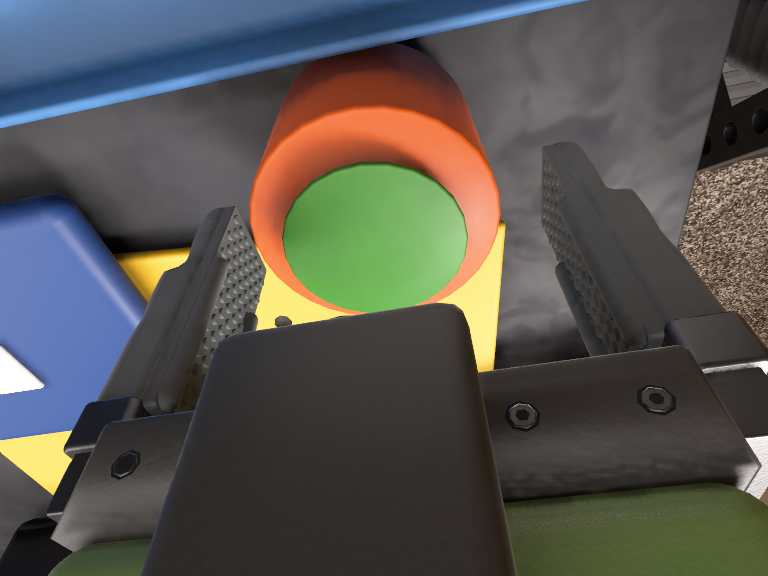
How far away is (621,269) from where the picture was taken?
0.098m

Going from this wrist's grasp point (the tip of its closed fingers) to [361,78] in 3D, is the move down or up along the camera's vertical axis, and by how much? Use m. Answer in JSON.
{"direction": "up", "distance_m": 0.051}

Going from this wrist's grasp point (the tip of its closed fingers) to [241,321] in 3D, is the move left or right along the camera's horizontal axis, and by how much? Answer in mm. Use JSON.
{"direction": "left", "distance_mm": 45}

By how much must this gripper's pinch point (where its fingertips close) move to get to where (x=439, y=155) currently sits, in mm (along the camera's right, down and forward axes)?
(16, -21, 6)

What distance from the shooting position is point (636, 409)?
6.5 centimetres

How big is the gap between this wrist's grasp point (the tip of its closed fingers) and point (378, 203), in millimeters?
8

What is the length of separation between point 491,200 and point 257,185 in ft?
0.278

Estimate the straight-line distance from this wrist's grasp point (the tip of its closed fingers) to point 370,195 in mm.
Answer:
10

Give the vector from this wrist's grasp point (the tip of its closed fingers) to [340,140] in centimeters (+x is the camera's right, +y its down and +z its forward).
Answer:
(-1.7, -2.4, 0.2)

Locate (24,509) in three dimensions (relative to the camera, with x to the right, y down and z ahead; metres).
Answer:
(-0.388, 0.239, 0.520)

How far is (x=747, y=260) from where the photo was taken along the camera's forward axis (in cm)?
126.9

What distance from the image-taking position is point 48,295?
10.39 inches

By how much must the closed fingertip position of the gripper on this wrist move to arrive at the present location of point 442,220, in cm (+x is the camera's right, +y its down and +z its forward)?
(1.8, 0.1, 1.2)

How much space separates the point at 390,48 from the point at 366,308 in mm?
109

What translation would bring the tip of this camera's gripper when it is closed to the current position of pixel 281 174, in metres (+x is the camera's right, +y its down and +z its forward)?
(-0.038, -0.015, 0.011)

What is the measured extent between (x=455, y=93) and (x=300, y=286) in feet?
0.338

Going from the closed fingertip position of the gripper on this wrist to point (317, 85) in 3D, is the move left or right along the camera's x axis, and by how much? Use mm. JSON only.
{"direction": "left", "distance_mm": 27}

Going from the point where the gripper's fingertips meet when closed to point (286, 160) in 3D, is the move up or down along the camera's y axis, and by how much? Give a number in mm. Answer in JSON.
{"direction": "up", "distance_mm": 19}

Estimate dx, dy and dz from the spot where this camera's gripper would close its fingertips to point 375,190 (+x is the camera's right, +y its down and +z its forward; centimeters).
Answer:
(-0.5, -0.8, 0.3)

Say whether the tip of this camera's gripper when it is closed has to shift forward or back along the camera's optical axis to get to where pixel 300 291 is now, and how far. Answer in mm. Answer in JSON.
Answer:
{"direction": "forward", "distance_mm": 49}
